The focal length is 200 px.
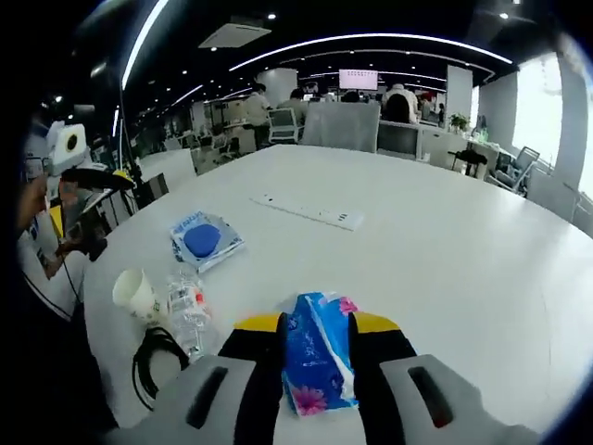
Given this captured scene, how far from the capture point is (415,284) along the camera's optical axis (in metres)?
0.269

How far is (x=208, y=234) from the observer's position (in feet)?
1.233

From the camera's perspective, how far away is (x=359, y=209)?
1.493ft

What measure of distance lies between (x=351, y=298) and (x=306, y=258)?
10.9 cm

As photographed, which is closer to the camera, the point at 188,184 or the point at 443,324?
the point at 443,324

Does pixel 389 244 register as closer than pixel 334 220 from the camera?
Yes

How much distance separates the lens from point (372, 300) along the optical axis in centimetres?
25.6

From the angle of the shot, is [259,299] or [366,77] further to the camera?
[366,77]

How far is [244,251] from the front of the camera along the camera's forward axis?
0.354m

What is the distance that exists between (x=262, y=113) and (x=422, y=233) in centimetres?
330.0

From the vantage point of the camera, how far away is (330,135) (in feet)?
3.577

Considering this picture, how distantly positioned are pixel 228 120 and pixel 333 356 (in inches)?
209.63

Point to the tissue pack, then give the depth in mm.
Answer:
(317, 352), 165 mm

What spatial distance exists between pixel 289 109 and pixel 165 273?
2.879 m

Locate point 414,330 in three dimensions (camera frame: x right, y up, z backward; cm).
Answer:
(13.5, -13.9, -20.7)

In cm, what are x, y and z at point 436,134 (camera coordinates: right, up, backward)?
(179.7, 131.6, -219.2)

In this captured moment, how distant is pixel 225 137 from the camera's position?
3.737 metres

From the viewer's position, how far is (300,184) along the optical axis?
587 mm
